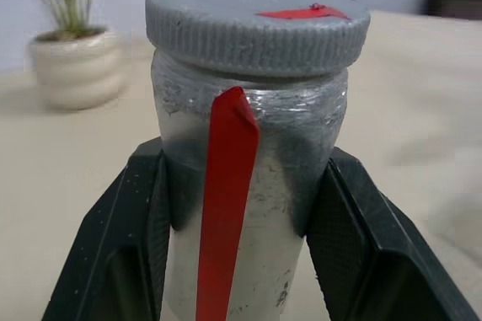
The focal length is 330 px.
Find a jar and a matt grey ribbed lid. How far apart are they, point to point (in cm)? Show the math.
Jar: at (211, 36), depth: about 5.7 cm
Matt grey ribbed lid: at (204, 20), depth: about 5.7 cm
Difference across the image: about 0.3 cm
Depth difference = 5.7 - 5.7 = 0.0 cm
Straight-line distance = sqrt(difference across the image^2 + depth difference^2) = sqrt(0.3^2 + 0.0^2) = 0.3 cm
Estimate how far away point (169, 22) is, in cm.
6.0
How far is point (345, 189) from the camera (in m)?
0.07
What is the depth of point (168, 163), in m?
0.08
